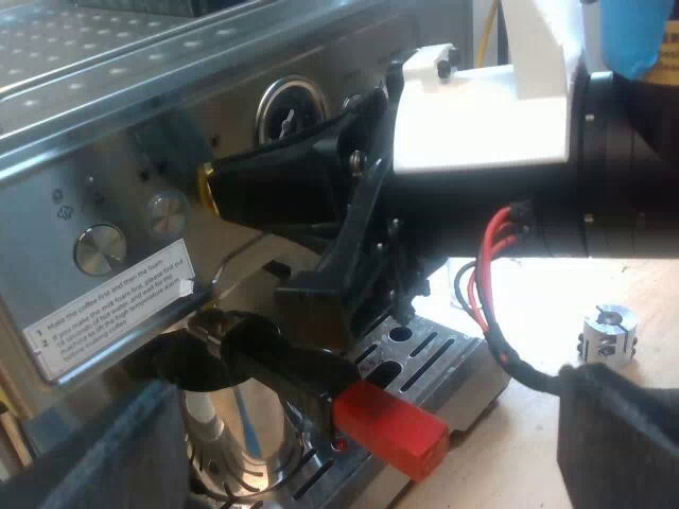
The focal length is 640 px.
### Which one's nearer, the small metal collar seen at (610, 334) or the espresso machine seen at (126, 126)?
The espresso machine is closest.

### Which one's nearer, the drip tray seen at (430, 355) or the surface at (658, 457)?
The surface at (658, 457) is closest.

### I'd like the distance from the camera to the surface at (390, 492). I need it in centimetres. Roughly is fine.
Estimated at 42 cm.

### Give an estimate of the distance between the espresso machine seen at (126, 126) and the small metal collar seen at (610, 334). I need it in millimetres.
roughly 412 mm

